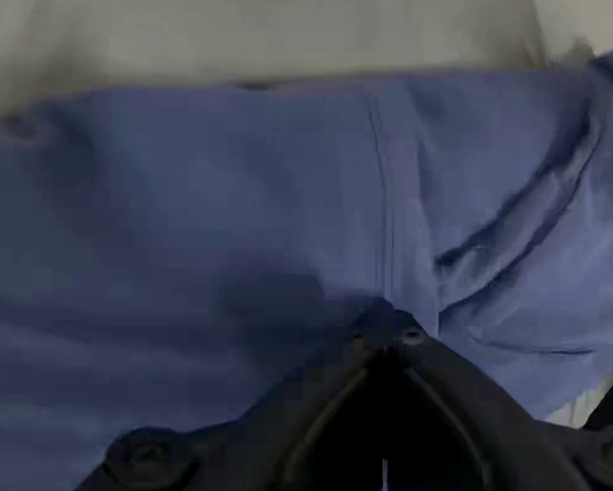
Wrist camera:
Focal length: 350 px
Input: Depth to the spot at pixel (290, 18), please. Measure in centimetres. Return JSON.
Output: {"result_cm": 10.8}
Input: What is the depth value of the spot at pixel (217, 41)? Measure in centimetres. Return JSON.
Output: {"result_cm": 10.2}
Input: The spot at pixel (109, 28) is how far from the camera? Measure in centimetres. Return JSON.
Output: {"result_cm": 9.4}
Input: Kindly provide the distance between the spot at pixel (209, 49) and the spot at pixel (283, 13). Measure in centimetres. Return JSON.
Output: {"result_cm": 3.1}
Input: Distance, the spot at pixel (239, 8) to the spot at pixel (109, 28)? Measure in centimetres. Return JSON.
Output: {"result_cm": 4.8}
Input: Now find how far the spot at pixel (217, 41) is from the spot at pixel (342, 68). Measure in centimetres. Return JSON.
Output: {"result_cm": 4.6}
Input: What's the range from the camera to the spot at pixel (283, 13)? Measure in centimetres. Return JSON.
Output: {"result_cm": 10.8}
